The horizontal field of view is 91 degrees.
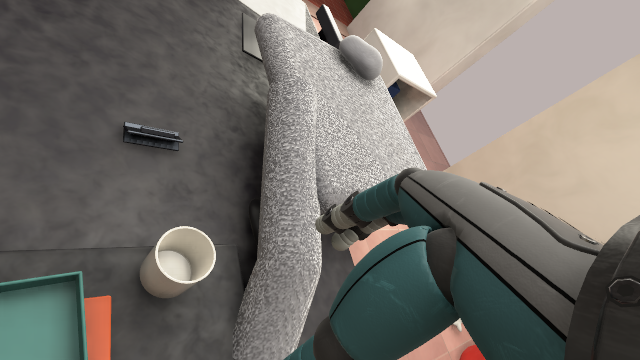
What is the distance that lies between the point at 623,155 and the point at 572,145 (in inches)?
12.56

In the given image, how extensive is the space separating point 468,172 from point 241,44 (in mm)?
2812

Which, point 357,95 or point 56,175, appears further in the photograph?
point 357,95

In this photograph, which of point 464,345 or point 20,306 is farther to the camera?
point 464,345

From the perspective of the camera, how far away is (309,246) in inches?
21.83

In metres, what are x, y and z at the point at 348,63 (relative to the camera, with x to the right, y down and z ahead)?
(0.094, -0.385, 1.039)

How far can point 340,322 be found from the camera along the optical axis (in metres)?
0.08

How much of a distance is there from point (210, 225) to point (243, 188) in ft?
0.42

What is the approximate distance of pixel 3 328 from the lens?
1.143 ft

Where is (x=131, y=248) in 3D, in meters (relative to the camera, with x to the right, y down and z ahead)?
(-0.290, 0.105, 0.484)

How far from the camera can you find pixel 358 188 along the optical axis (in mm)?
696

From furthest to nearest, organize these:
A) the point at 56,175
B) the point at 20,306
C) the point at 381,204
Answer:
1. the point at 56,175
2. the point at 20,306
3. the point at 381,204

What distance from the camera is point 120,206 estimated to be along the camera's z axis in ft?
1.71

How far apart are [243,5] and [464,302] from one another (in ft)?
4.26

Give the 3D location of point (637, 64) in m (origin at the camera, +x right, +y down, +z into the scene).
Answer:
(2.375, -0.864, 2.354)

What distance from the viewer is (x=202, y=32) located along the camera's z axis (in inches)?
35.55

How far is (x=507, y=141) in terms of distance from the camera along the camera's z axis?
2944mm

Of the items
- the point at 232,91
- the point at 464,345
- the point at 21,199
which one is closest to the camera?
the point at 21,199

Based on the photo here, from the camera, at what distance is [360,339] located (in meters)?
0.08

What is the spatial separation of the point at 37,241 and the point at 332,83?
712 millimetres

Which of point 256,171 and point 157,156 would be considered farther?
point 256,171

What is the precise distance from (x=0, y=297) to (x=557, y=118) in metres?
3.39

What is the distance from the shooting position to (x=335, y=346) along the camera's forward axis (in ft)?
0.27
